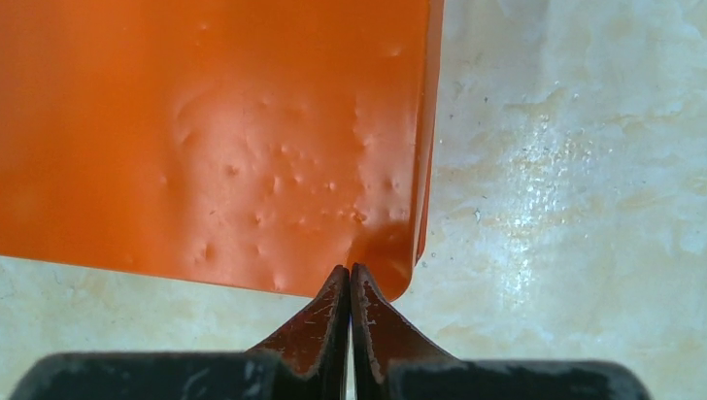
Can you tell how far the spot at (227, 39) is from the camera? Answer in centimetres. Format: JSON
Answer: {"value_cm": 14.8}
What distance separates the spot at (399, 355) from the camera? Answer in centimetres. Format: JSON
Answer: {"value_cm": 7.3}
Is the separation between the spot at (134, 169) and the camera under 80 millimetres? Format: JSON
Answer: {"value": false}
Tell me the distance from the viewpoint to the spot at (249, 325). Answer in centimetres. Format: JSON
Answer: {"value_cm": 26.4}
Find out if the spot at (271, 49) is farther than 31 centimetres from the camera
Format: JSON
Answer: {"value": false}
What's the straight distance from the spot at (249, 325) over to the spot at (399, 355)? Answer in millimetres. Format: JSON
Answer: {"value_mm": 211}
